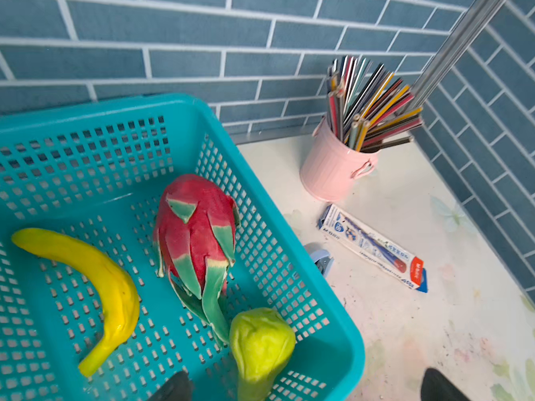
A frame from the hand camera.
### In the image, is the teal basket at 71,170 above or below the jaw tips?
above

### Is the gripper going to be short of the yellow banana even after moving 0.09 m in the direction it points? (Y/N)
Y

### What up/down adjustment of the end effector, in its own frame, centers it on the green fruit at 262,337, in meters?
0.124 down

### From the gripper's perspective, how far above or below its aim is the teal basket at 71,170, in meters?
0.010 up

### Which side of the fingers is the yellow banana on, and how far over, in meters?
0.250 left

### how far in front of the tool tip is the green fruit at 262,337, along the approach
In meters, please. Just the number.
0.133

